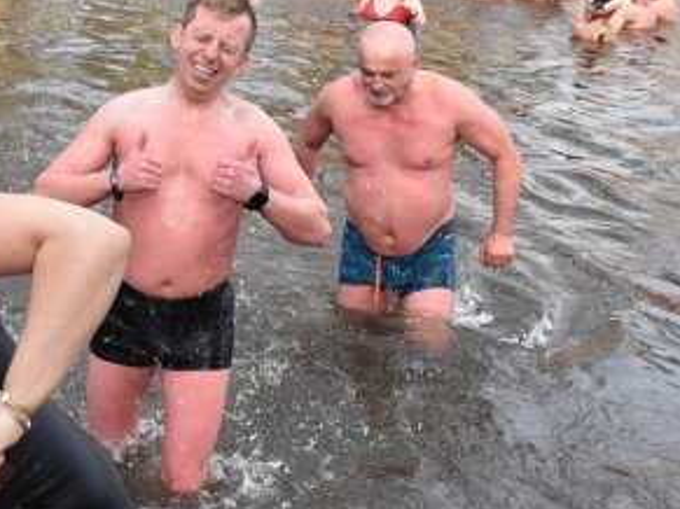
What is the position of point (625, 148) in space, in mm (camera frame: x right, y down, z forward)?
(2287, -856, 10633)

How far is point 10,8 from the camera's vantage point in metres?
13.1

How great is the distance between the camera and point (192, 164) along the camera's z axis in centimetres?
433

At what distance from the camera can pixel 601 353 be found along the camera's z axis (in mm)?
6483

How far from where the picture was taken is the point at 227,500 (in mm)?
4641

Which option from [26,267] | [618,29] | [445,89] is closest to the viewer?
[26,267]

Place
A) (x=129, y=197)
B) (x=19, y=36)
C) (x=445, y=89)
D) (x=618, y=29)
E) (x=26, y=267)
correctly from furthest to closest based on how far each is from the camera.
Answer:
(x=618, y=29)
(x=19, y=36)
(x=445, y=89)
(x=129, y=197)
(x=26, y=267)

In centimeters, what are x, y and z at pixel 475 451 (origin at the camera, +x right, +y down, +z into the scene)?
(55, 82, 530)

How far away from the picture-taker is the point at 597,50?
585 inches

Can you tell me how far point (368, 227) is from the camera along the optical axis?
619 centimetres

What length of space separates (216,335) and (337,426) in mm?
1137

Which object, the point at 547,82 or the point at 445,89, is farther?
the point at 547,82

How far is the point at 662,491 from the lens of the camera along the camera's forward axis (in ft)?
16.8

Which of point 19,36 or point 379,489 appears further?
point 19,36

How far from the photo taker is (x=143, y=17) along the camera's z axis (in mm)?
13251

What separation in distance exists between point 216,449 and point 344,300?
5.20ft

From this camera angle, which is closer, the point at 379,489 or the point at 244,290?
the point at 379,489

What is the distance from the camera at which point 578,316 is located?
275 inches

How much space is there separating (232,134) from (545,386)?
7.79 ft

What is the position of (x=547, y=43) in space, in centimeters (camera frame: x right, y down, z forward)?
(236, -243, 1500)

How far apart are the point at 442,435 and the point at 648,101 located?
7.84 meters

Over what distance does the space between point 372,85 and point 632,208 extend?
3.78 meters

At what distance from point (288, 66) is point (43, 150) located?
411 cm
